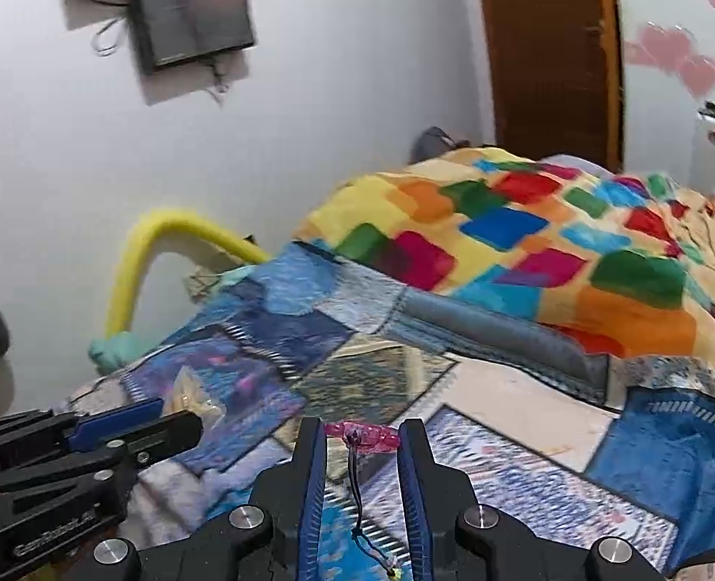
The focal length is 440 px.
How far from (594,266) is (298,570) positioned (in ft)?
2.133

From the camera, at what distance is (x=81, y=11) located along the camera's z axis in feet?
2.873

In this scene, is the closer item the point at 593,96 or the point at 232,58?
the point at 232,58

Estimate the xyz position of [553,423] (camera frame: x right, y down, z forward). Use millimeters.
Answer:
(227, 150, 457)

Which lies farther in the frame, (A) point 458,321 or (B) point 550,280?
(A) point 458,321

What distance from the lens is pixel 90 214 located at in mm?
1086

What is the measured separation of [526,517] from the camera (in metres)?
0.368

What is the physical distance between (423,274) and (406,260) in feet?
0.151

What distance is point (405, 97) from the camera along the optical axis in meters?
2.119

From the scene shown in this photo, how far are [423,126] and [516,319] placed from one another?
1945mm

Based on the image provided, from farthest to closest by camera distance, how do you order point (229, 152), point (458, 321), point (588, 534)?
point (229, 152) → point (458, 321) → point (588, 534)

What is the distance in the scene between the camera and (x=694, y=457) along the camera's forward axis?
14.29 inches

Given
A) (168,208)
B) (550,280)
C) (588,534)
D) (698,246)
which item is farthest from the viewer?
(168,208)

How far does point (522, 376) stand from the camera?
1.925 feet

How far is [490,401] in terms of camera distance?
50.7 cm

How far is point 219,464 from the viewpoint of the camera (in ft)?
1.613

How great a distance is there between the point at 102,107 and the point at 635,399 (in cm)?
139.1

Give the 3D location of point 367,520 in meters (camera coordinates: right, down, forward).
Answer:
(0.010, 0.231, 0.403)

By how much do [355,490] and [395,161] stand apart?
194.3 centimetres

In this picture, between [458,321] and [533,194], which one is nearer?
[458,321]

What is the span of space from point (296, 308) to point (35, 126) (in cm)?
88.9

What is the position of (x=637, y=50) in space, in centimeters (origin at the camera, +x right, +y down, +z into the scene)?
(125.0, -111.1, 147.4)

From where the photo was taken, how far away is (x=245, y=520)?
70mm
